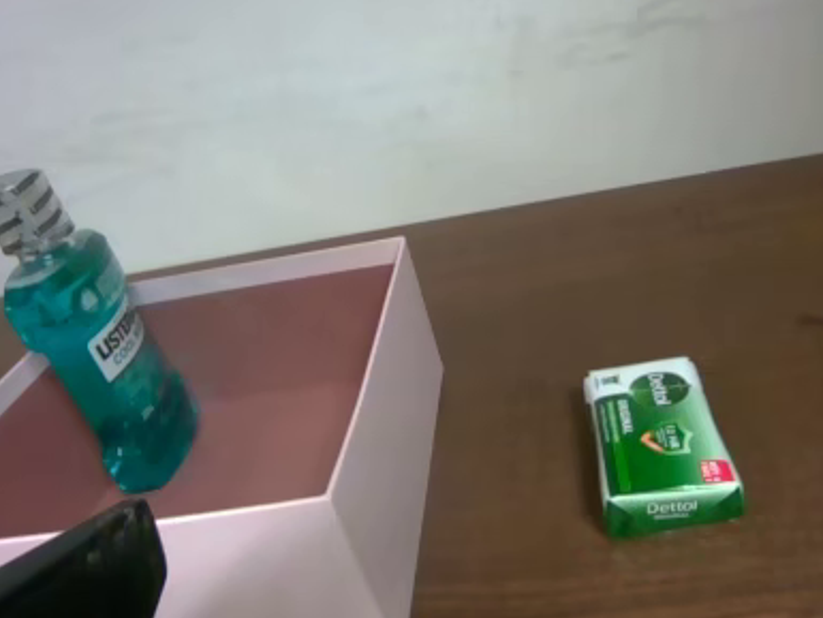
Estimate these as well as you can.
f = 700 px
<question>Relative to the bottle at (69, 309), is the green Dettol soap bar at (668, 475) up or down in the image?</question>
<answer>down</answer>
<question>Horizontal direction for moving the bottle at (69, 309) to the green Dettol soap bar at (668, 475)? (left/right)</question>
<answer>right</answer>
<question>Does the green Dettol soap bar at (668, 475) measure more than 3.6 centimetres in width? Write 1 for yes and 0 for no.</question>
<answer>1</answer>
